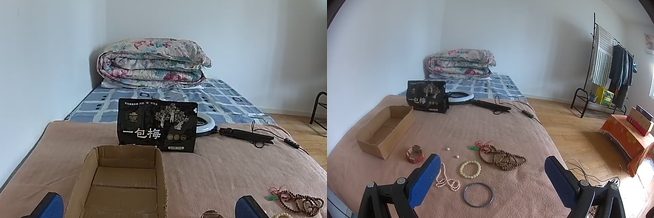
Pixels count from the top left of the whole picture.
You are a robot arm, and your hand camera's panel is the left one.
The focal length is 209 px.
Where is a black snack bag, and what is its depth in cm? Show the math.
Location: (157, 125)
Edge pixels: (116, 121), (196, 128)
Size in the image = √((196 - 116)² + (128 - 121)²) = 80 px
True size ≈ 23.7 cm
Distance from the camera = focal length · true size / size in the image = 209 · 23.7 / 80 = 61.9 cm
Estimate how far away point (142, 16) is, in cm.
156.5
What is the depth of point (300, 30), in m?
1.497
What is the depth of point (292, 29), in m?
1.511
